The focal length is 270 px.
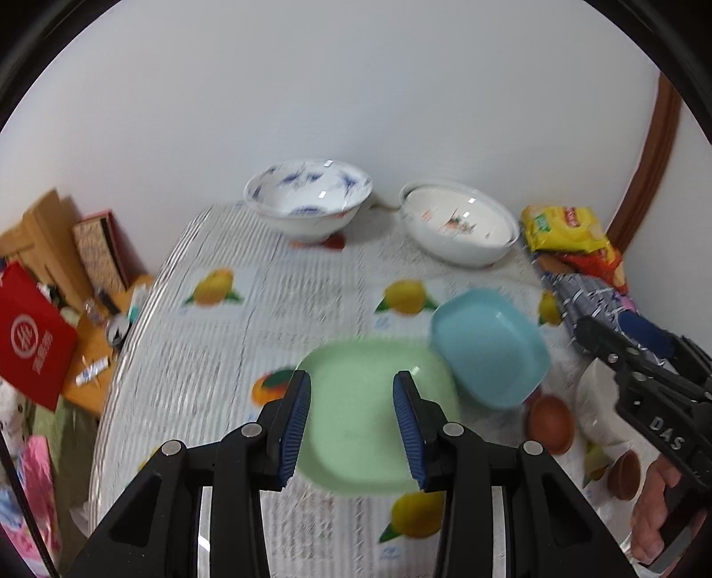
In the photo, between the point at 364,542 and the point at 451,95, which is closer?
the point at 364,542

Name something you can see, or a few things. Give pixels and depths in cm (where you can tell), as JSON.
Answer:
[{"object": "red bag", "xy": [36, 338]}, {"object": "green plate", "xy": [356, 400], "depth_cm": 24.7}, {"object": "white bowl", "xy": [459, 222], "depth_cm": 44.8}, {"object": "blue plate", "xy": [490, 347], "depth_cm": 29.2}, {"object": "blue-patterned bowl", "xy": [307, 200], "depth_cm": 42.9}]

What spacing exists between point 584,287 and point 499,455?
0.442m

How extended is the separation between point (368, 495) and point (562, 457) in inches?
8.99

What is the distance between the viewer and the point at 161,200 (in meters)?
0.445

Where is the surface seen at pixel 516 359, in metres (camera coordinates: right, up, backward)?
(0.198, -0.060, -0.282)

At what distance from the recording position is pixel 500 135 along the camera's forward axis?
1.195 ft

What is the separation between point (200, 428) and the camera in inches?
8.54

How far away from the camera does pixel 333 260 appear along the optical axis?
1.228 feet

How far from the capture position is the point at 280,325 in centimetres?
30.0

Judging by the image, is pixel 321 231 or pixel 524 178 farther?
pixel 524 178

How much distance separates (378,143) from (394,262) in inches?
8.43

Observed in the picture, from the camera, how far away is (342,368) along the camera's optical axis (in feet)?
0.863

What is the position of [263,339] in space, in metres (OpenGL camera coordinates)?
(-0.096, -0.033, -0.286)

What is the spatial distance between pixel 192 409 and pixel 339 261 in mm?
263

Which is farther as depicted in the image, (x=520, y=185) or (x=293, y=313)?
(x=520, y=185)

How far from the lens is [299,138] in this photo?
389 mm

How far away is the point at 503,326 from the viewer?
310 mm
